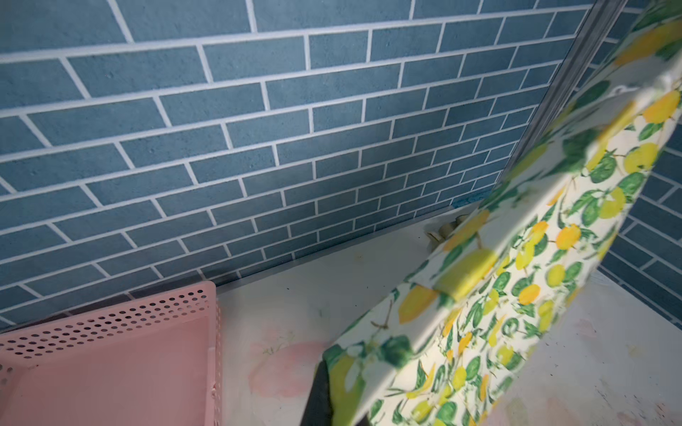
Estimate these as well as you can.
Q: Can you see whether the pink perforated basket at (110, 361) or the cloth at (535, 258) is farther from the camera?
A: The pink perforated basket.
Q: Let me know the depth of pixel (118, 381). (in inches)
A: 14.7 inches.
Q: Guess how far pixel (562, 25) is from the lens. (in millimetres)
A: 446 millimetres.
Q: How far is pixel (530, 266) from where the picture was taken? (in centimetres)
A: 17.3 centimetres.
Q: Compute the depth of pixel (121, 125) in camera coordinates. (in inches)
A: 11.2 inches.
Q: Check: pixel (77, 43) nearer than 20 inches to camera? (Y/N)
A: Y.
